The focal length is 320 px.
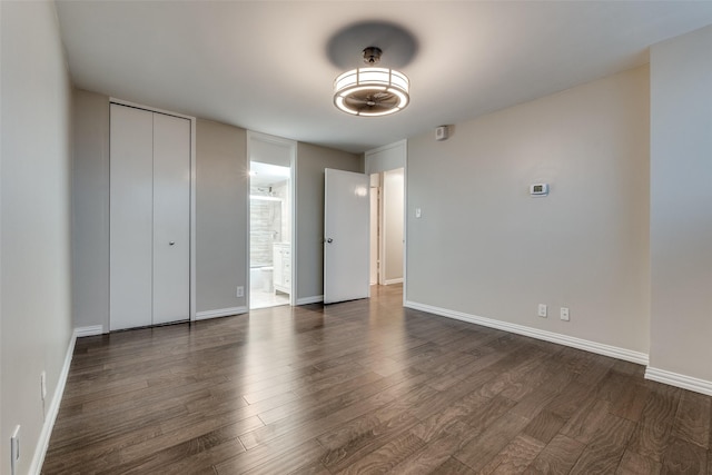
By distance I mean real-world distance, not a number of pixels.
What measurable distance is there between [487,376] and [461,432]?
30.0 inches

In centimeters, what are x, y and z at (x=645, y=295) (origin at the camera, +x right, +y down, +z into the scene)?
(230, 46, 251)

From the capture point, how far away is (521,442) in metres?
1.58

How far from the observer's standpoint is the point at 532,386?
216 cm

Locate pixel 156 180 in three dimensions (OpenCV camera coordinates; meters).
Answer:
(-2.21, -0.63, 3.49)

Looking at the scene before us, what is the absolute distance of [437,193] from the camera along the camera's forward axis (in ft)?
13.4

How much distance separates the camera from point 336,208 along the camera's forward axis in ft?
15.8

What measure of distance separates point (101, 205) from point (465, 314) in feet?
13.4

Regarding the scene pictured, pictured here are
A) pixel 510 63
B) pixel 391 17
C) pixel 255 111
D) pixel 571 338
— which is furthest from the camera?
pixel 255 111

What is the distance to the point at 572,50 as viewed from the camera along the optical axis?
231 centimetres

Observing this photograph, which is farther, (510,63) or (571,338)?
(571,338)

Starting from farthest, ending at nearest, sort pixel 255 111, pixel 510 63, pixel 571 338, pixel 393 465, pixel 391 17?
pixel 255 111
pixel 571 338
pixel 510 63
pixel 391 17
pixel 393 465

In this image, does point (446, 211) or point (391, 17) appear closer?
point (391, 17)

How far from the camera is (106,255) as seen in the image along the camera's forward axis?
319 centimetres

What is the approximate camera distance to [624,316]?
2.62m

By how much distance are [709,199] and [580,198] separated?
0.86 metres

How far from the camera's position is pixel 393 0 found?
5.99ft

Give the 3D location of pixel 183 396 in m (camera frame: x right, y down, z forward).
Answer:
(-1.10, 1.01, 2.01)

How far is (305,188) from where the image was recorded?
4.70 m

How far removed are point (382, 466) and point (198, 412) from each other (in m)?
1.11

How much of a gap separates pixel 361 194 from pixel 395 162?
29.5 inches

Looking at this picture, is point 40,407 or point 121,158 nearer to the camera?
point 40,407

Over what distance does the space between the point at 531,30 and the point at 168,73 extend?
9.20 ft
